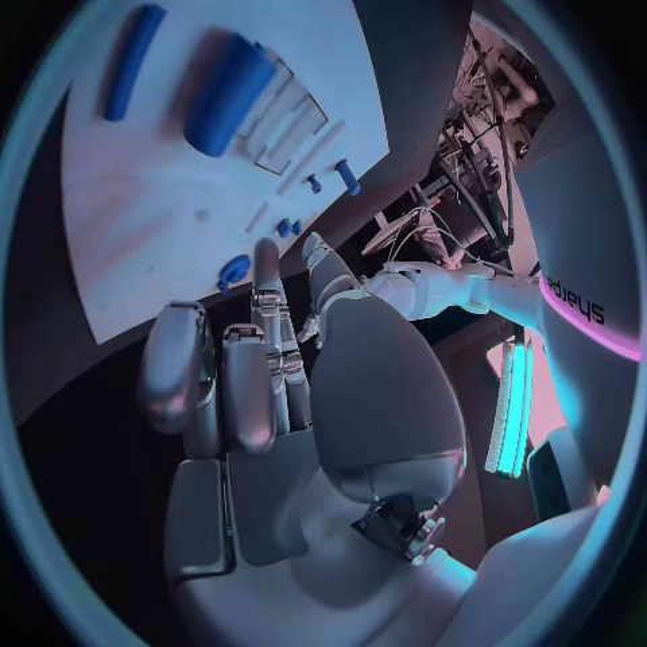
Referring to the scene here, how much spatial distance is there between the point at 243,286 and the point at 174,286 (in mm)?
214

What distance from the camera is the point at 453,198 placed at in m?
1.109

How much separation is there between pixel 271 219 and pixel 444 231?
4.954ft

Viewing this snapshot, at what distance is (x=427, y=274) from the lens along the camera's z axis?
0.369 meters

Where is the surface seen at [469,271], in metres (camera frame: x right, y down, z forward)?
(0.424, -0.115, 0.397)

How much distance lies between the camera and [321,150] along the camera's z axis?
0.180 metres

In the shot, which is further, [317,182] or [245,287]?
[245,287]

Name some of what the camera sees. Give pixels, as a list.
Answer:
- cylinder (227,92)

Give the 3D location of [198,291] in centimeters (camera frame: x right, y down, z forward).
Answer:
(-21.7, -4.5, 28.7)

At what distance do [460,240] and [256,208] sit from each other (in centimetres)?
158.9

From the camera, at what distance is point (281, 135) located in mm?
123

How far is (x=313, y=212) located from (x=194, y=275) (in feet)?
0.751

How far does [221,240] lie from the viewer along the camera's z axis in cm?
22.2

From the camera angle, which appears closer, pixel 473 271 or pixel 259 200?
pixel 259 200

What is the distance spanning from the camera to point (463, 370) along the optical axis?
218.9 centimetres

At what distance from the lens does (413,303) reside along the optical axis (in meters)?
0.358

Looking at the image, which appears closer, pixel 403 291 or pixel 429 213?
pixel 403 291

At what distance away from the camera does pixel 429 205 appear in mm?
1094
